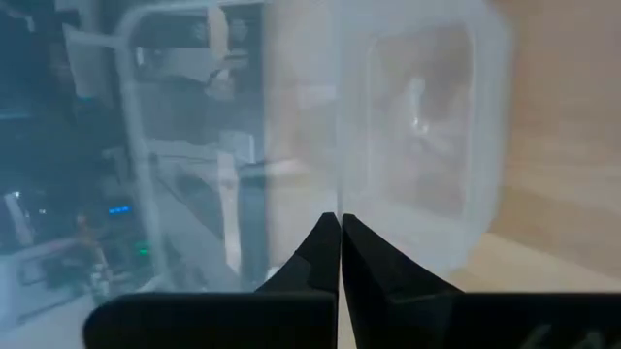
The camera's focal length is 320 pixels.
1. Work out which of the surface at column 543, row 327 and the surface at column 540, row 108 is closer to the camera.
the surface at column 543, row 327
2. Quick sanity check: the surface at column 470, row 240 more than 230 mm out from the camera? Answer yes or no.
yes
3. From the camera, how far is the surface at column 464, row 255?
297 mm
4. Is the surface at column 434, row 55 nearer the camera than the surface at column 524, row 136, or is it the reverse?
the surface at column 524, row 136
5. What's the distance from my viewpoint to the surface at column 515, row 36?
231 mm
6. Could you tell me how far apart the surface at column 524, row 136 and the surface at column 434, row 55 really are?
103 mm
